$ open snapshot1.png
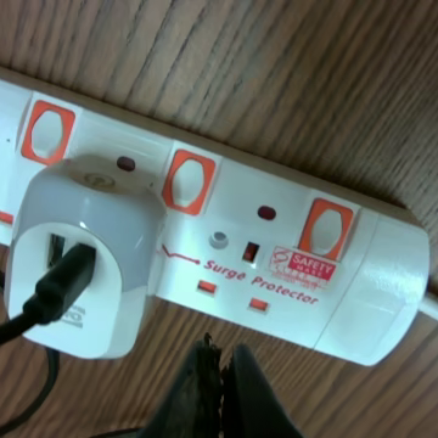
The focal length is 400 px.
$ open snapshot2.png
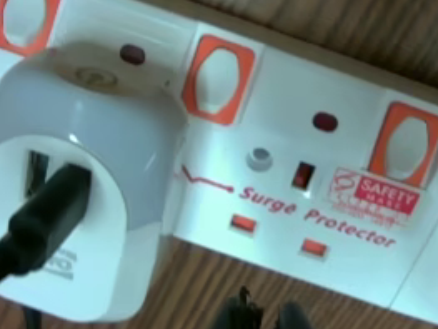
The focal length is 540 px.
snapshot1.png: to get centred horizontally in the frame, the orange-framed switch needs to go left.
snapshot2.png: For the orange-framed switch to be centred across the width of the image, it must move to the left.
